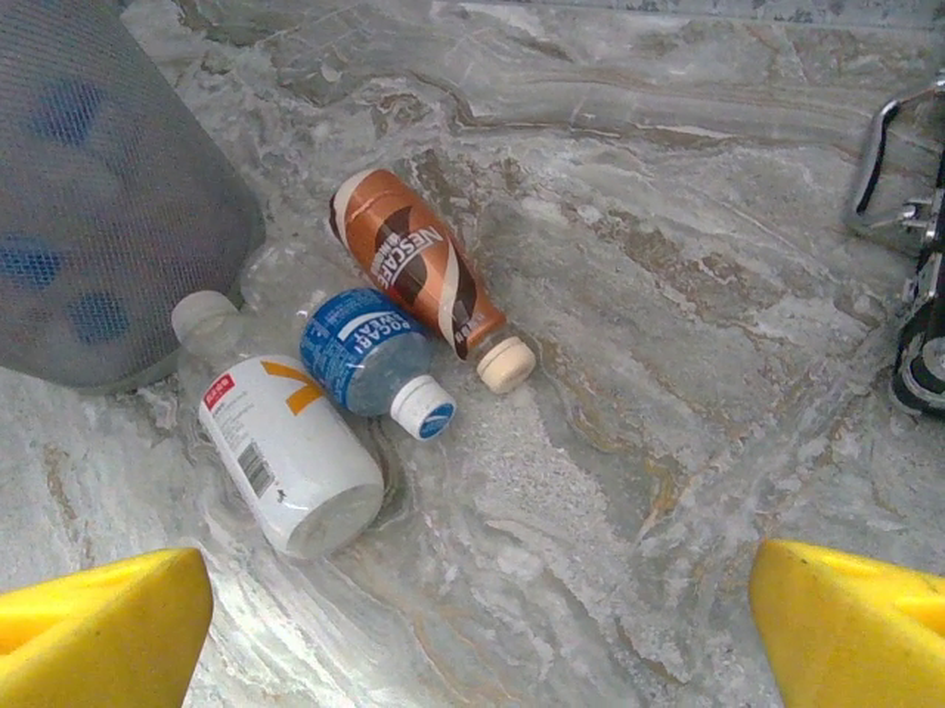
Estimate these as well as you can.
- If the gripper needs to reach the blue-labelled bottle at 365,350, does it go left or right from the camera's viewpoint?
- Left
- If the picture loses rows of pixels from its top, does the white bottle at 310,483 outlast the blue-labelled bottle at 365,350?
- Yes
- If a right-to-left scan line sweeps across the photo, does it pass the gripper before or after the blue-labelled bottle at 365,350?
- Before
- If y increases upward from the bottom of the image, is the y of the brown bottle at 411,254 minus the y of the white bottle at 310,483 positive or negative?
- Positive
